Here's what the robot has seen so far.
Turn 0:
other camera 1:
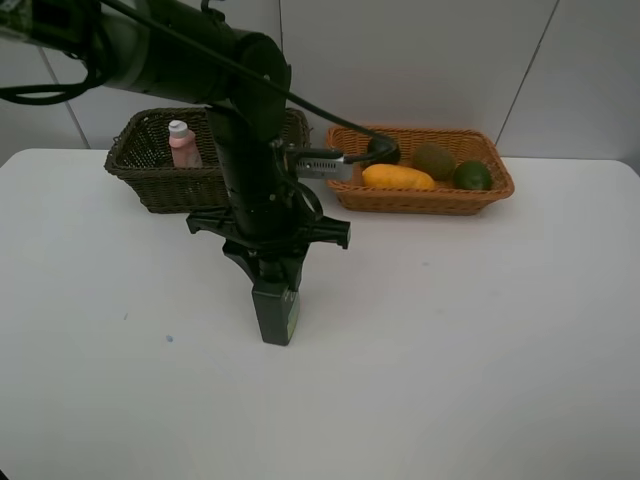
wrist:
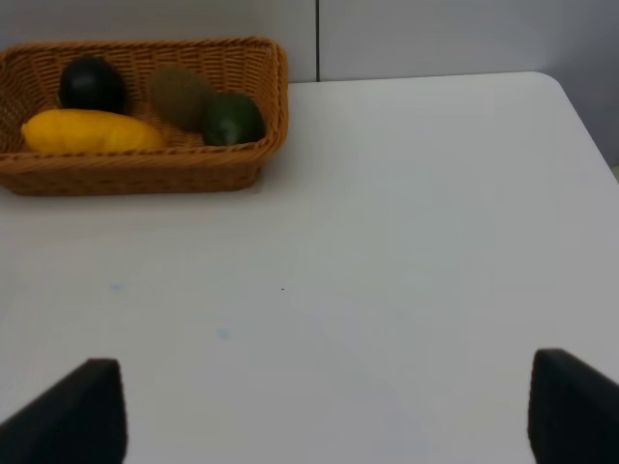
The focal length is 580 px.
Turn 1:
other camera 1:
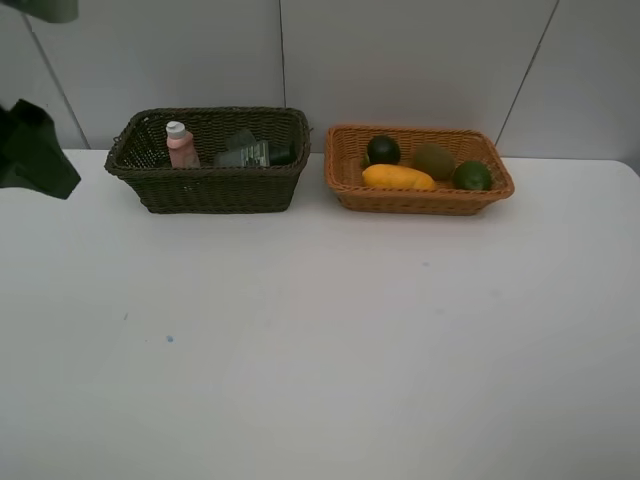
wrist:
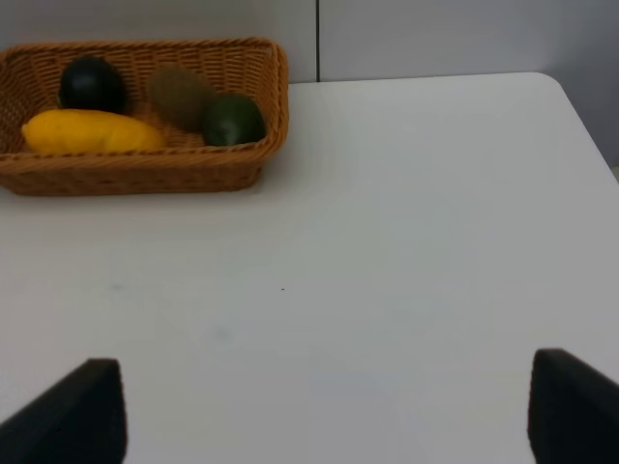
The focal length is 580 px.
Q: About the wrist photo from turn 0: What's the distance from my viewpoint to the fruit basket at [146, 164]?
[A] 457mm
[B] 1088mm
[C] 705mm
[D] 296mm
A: [A]
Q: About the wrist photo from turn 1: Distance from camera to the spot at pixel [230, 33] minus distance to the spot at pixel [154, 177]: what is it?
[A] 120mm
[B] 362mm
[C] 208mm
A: [A]
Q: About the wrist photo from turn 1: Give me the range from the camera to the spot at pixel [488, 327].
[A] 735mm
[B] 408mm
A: [B]
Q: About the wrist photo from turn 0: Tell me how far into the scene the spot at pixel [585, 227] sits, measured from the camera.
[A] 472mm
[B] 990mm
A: [A]
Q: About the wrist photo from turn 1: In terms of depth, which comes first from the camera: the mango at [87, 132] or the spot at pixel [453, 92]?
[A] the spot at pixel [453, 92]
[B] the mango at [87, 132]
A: [B]
